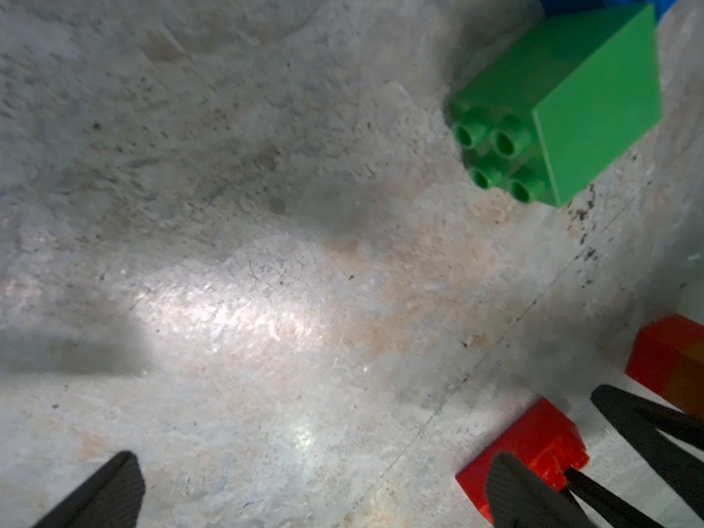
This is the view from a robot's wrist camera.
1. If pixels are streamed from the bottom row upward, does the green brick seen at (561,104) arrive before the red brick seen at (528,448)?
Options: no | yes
no
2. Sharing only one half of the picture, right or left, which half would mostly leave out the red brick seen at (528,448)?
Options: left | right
left
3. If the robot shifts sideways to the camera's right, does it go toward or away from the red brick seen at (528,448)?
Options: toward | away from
toward
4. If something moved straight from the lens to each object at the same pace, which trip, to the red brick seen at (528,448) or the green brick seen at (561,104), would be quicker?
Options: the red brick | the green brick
the green brick
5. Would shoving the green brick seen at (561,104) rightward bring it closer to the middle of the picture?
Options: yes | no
no
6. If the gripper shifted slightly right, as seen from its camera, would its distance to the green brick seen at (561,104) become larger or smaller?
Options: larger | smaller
smaller
